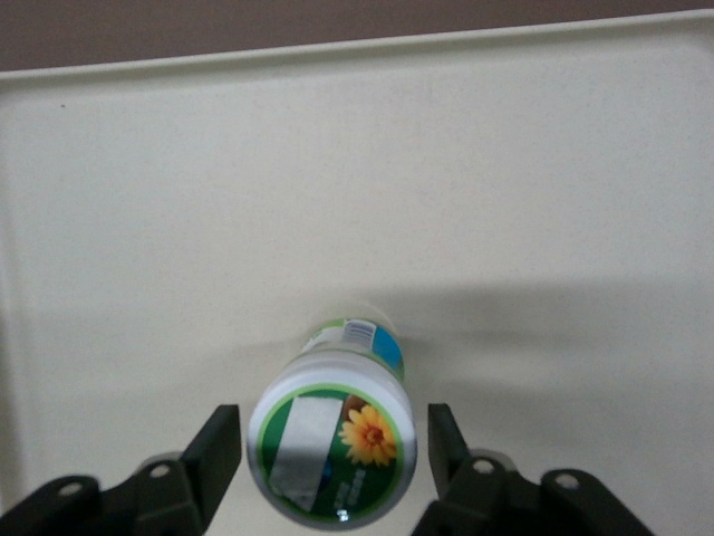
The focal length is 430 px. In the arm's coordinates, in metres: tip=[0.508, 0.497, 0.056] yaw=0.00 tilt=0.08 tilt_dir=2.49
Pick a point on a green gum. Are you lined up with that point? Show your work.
Green gum: pixel (336, 442)
Where the gripper would land: (335, 416)
Error right in the image ≈ 0.003 m
Error up in the image ≈ 0.000 m
Image right, in the arm's axes = (cos(yaw), sin(yaw)) = (cos(0.00), sin(0.00)) = (1.000, 0.000)
Image up, in the arm's axes = (-sin(yaw), cos(yaw)) = (0.000, 1.000)
Move = error right × image right + error up × image up = 0.003 × (1.000, 0.000) + 0.000 × (0.000, 1.000) = (0.003, 0.000) m
Target = tip + move = (0.508, 0.497) + (0.003, 0.000) = (0.511, 0.497) m
Distance to move = √(0.003² + 0.000²) = 0.003 m
Lined up (within 0.02 m)? 0.003 < 0.02, so yes
